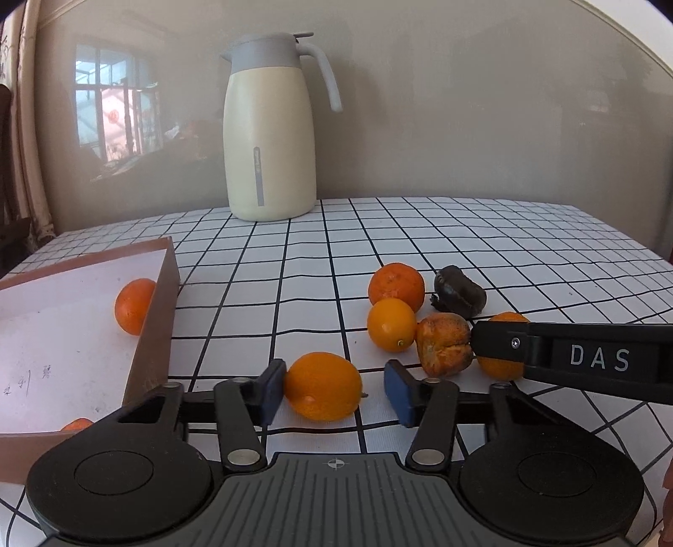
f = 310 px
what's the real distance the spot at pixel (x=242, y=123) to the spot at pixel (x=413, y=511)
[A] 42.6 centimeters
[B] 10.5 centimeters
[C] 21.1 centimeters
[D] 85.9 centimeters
[A] 42.6 centimeters
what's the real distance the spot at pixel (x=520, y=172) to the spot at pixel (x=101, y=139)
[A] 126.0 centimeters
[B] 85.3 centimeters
[B] 85.3 centimeters
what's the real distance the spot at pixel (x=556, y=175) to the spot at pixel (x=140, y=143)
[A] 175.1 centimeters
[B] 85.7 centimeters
[B] 85.7 centimeters
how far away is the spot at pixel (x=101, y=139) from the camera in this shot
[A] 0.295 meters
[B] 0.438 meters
[B] 0.438 meters
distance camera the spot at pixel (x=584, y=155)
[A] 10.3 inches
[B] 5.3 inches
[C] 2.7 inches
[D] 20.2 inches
[D] 20.2 inches
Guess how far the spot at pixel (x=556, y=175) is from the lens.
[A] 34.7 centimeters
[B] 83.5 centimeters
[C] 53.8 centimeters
[C] 53.8 centimeters
